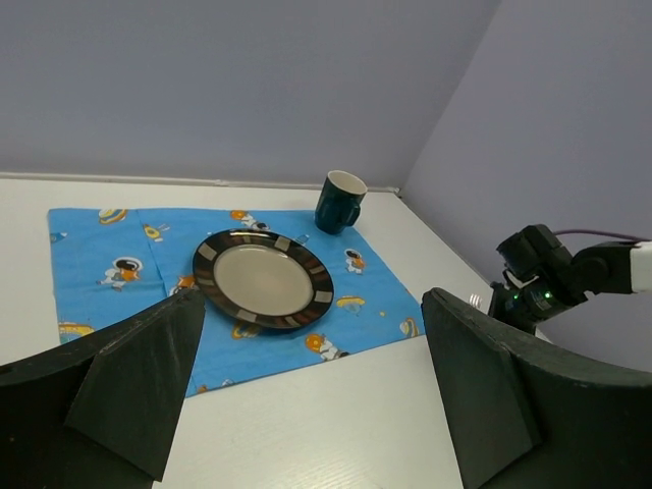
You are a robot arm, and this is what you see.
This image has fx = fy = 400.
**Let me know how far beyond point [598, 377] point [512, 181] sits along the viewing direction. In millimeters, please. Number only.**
838

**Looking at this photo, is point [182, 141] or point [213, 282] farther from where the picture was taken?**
point [182, 141]

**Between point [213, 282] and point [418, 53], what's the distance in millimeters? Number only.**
679

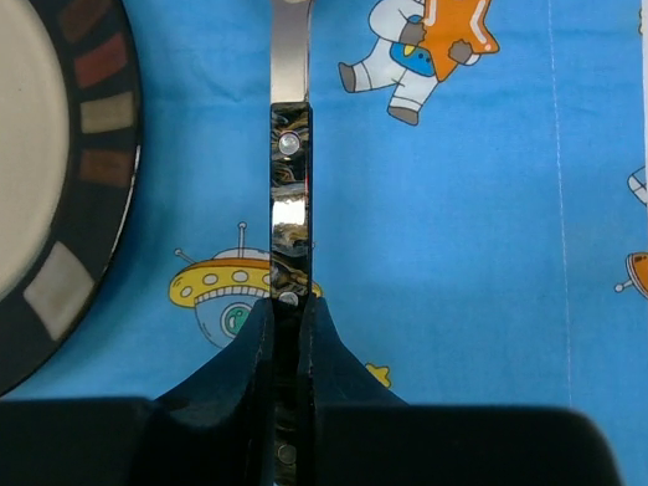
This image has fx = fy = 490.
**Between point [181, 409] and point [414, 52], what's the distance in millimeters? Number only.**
153

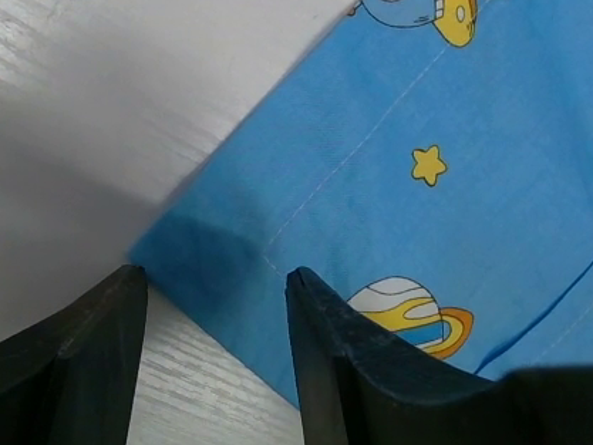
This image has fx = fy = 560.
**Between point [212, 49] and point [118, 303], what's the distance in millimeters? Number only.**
70

